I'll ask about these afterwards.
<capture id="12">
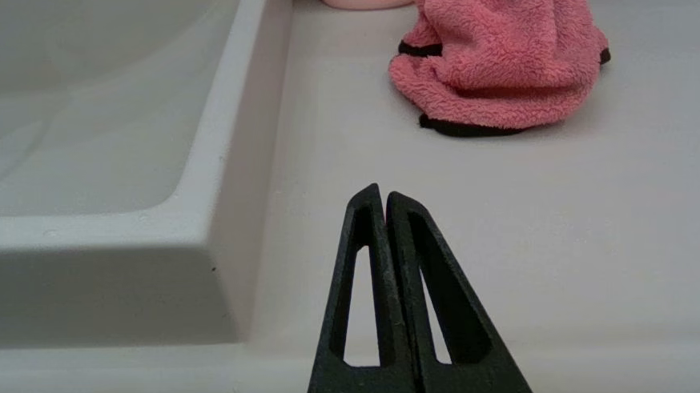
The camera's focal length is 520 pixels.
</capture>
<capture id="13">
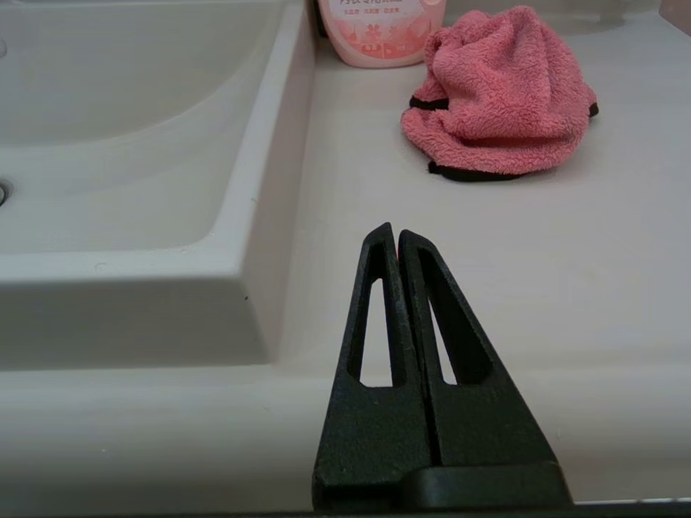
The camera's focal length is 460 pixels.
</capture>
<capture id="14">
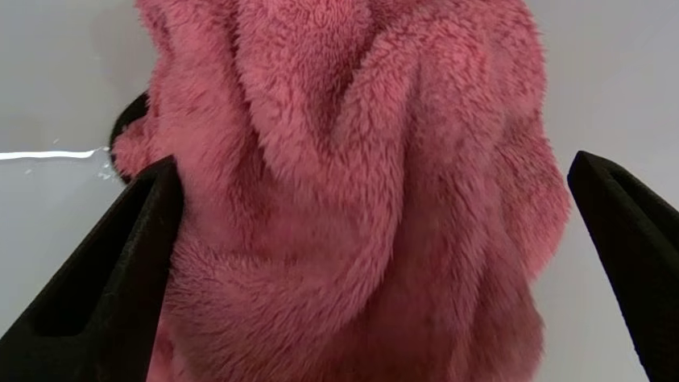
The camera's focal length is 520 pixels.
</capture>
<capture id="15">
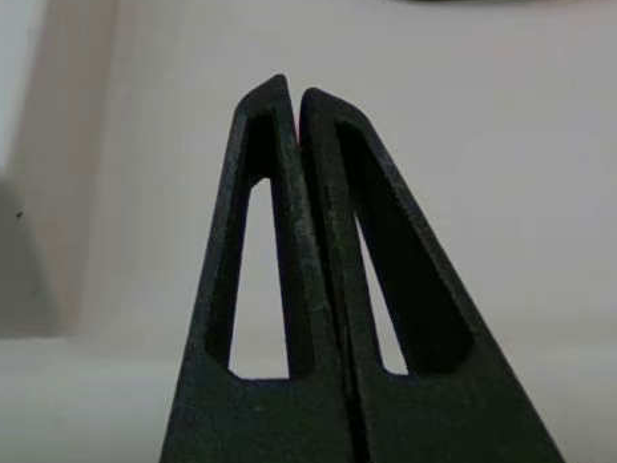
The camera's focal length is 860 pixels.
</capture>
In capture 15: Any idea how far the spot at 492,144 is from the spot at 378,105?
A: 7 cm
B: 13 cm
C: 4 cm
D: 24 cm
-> C: 4 cm
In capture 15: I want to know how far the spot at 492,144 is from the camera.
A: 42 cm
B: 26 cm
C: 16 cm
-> B: 26 cm
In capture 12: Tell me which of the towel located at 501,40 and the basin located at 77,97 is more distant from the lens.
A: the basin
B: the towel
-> A: the basin
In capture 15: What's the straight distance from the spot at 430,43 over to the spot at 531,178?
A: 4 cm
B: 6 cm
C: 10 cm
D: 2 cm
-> B: 6 cm
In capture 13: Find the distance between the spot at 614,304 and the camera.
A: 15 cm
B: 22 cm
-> B: 22 cm
